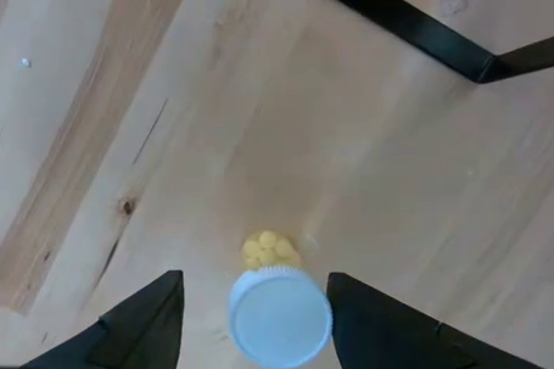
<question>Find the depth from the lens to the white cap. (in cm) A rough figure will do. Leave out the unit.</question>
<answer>9</answer>
